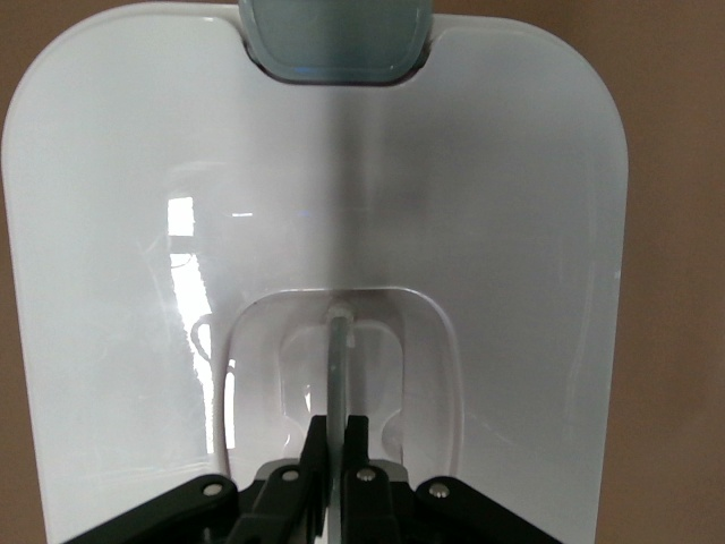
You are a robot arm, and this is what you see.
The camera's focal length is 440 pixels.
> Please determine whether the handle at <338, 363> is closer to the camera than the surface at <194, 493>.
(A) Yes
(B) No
B
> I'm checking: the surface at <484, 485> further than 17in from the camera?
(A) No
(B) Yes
A
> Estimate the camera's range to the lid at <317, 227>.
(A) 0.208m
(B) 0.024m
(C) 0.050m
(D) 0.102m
A
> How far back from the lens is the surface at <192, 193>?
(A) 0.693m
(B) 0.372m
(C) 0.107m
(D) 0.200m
D
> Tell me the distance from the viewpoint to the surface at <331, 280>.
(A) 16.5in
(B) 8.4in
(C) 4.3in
B
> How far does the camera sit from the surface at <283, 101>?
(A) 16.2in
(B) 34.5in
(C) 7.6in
C
